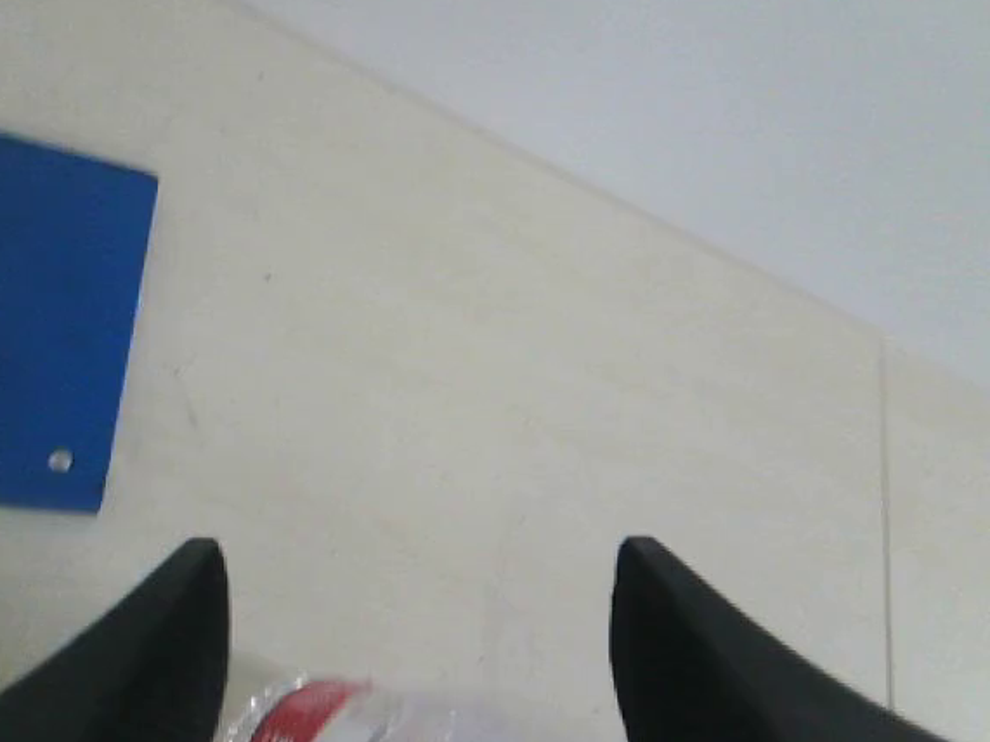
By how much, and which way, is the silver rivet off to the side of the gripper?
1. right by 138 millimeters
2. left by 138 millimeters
2.
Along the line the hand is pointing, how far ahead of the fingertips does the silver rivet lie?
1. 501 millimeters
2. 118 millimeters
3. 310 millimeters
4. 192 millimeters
4.
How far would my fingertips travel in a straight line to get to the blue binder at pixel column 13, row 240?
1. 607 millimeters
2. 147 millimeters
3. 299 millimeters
3.
